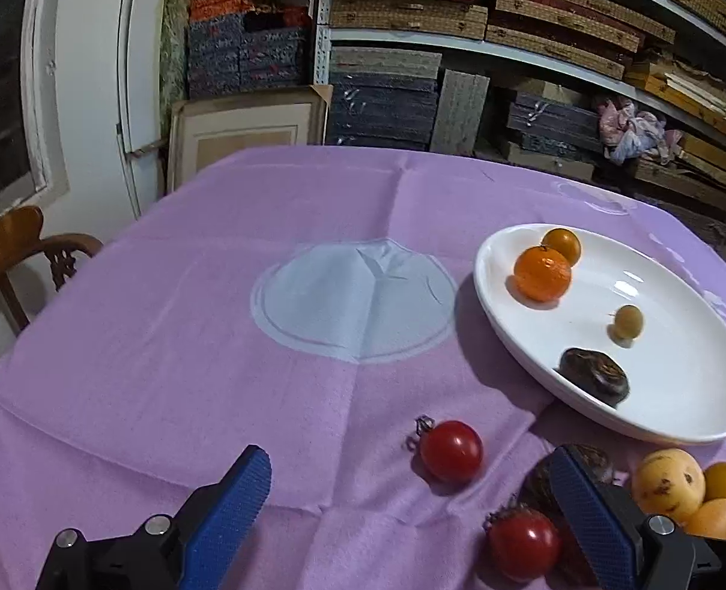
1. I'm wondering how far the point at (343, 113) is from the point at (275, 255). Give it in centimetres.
The distance is about 113.6 centimetres.
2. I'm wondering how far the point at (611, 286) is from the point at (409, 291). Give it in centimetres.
The distance is about 20.1 centimetres.
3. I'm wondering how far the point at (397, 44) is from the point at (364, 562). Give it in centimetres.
The distance is about 143.1 centimetres.
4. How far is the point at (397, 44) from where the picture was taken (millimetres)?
I'd say 1117 millimetres.
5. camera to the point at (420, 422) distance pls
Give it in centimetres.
About 18.2 centimetres from the camera.
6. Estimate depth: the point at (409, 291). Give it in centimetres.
Maybe 29.0 centimetres.
